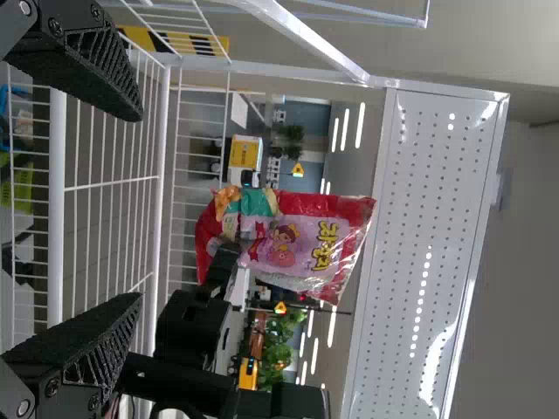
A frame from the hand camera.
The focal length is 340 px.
<question>Order pixel (420, 312) and the yellow panel at (245, 154) by distance to the camera: which is closest?</question>
<answer>pixel (420, 312)</answer>
<question>Check if pixel (127, 386) is closer to camera than pixel (365, 355). Answer yes or no.</question>
<answer>yes</answer>
<question>Estimate the distance from the camera to pixel (52, 209). (in m)</question>
<answer>roughly 0.303 metres</answer>
